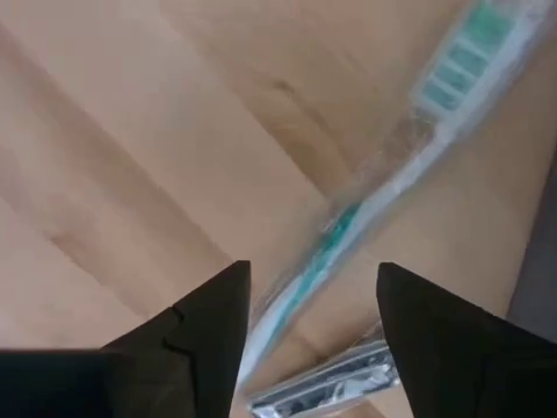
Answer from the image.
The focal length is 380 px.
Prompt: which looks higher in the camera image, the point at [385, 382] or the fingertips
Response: the fingertips

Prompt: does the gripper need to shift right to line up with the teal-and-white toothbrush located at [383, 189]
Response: yes

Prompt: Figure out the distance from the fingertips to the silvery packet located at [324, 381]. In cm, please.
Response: 7.8 centimeters

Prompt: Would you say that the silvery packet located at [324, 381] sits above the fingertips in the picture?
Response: no

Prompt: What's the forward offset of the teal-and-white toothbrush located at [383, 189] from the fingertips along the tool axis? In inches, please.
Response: 1.1 inches

